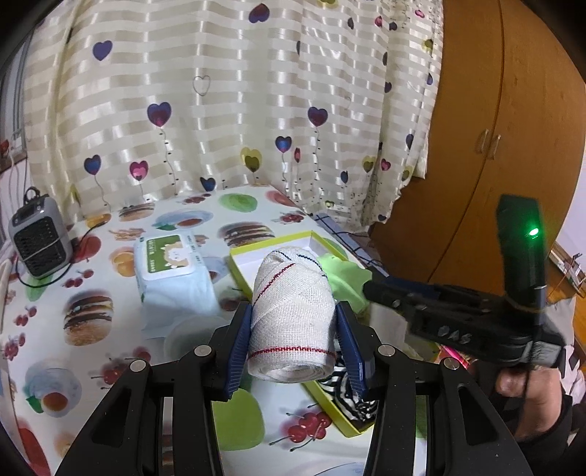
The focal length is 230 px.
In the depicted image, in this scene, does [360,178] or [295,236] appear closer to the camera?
[295,236]

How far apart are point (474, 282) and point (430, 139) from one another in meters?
0.605

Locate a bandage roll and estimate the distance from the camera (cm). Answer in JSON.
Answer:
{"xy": [293, 311], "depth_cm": 10.2}

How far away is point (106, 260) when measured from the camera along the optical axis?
0.289 m

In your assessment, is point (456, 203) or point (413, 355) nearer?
point (413, 355)

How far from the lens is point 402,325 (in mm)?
210

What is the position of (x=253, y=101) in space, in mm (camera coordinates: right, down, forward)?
(-99, -373, 476)

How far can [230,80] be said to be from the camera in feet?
1.357

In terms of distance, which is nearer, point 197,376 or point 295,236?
point 197,376

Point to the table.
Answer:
(92, 293)

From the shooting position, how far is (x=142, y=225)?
0.384 metres

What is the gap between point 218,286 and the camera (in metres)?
0.299

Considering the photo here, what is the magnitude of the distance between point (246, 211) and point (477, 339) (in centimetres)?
45.8

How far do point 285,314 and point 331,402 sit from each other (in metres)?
0.129

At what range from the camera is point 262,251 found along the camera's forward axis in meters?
0.345

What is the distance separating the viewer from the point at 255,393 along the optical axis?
19.1 cm

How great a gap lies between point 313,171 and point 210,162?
349 mm

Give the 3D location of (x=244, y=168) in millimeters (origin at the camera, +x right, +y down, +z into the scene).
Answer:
(-137, -231, 609)

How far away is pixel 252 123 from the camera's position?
0.520 meters
